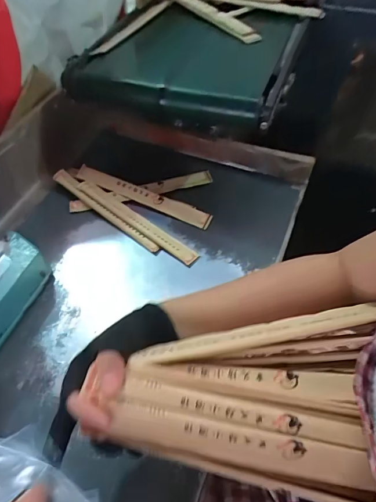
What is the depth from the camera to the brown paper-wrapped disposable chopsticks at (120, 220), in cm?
62.8
